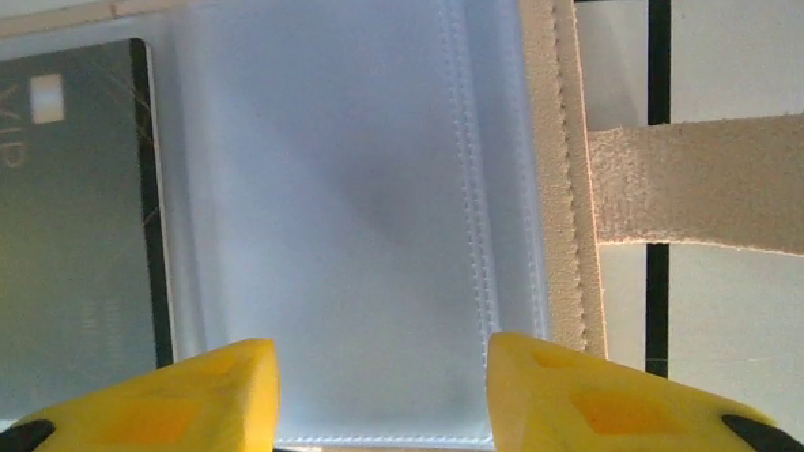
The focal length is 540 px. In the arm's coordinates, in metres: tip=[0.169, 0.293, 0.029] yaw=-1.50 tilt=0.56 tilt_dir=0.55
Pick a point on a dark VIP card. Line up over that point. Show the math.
Dark VIP card: pixel (59, 153)
Going straight down, the gripper lands at: (398, 345)
Offset right in the image ≈ -0.080 m
Offset up in the image ≈ 0.040 m
Image right, in the arm's axes = (cos(yaw), sin(yaw)) = (cos(-1.50), sin(-1.50)) = (0.071, -0.997)
Image up, in the arm's axes = (-sin(yaw), cos(yaw)) = (0.997, 0.071)
Move = offset right · image right + offset up · image up = -0.080 · (0.071, -0.997) + 0.040 · (0.997, 0.071) = (0.034, 0.083) m
Goal = tip + move = (0.169, 0.293) + (0.034, 0.083) = (0.203, 0.376) m
Distance to move = √(0.034² + 0.083²) = 0.090 m
Lined up to begin with (within 0.02 m)? 0.090 ≥ 0.02, so no
